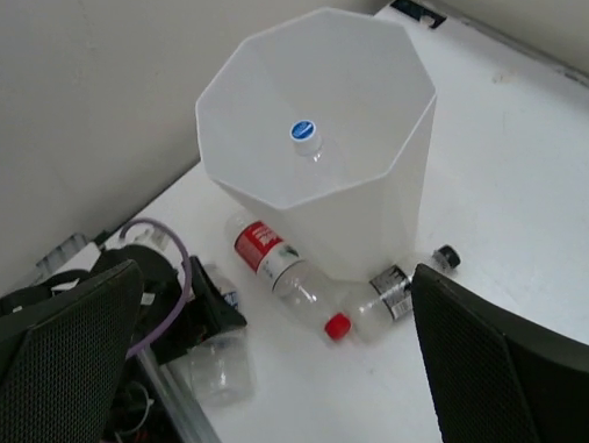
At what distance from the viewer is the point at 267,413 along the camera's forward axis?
0.57 meters

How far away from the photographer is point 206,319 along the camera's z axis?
1.767 feet

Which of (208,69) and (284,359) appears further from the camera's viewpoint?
(208,69)

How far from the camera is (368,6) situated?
0.86m

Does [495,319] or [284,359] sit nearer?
[495,319]

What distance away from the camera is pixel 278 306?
2.080 ft

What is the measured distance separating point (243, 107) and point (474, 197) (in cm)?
34.1

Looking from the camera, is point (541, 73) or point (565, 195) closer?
point (565, 195)

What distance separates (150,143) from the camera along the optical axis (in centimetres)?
76.0

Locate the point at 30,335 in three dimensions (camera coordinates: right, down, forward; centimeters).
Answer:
(-5.1, 2.2, 8.8)

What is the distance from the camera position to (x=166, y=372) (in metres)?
0.63

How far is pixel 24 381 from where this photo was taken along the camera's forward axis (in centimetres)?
8.6

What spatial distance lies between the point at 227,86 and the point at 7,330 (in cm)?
40.7

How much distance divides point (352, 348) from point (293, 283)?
0.368 ft

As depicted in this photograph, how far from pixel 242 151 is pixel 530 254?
37.9cm

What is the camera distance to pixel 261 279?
61.3 centimetres

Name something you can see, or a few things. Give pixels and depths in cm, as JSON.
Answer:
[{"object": "metal rail", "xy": [184, 416], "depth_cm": 60.3}, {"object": "dark-capped bottle", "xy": [392, 287], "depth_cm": 54.2}]

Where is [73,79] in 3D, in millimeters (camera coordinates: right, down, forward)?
(-298, -191, 608)
